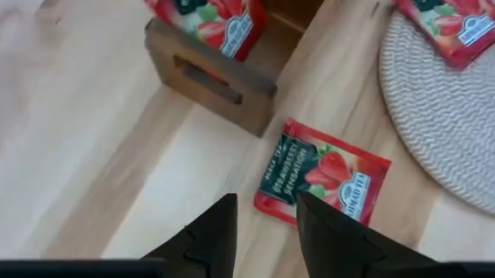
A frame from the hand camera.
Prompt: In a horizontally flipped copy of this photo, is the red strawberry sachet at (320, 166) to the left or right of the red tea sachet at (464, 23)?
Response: right

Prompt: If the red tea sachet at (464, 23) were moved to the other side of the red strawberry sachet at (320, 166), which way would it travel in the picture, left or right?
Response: left

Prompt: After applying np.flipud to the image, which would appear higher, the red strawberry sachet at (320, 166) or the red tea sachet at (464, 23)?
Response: the red strawberry sachet

